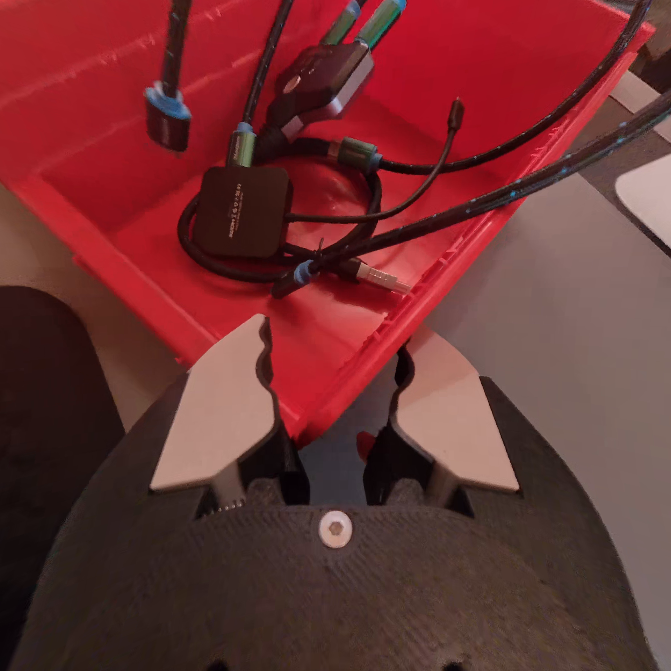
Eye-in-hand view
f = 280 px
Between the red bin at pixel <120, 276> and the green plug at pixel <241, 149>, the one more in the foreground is the red bin.
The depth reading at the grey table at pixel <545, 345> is 8 in.
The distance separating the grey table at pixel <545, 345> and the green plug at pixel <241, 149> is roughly 10 in.
